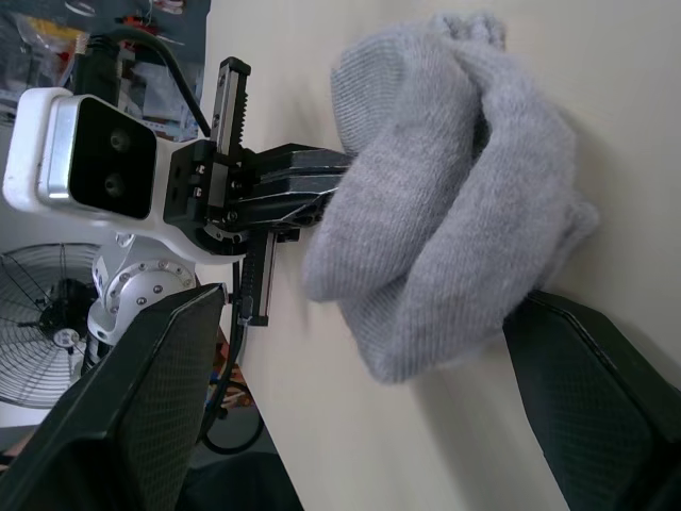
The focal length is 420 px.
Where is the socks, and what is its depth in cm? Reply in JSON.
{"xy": [447, 202], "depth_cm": 7.7}
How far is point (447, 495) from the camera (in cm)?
12.7
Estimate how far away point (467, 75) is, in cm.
8.2
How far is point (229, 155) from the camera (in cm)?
18.4
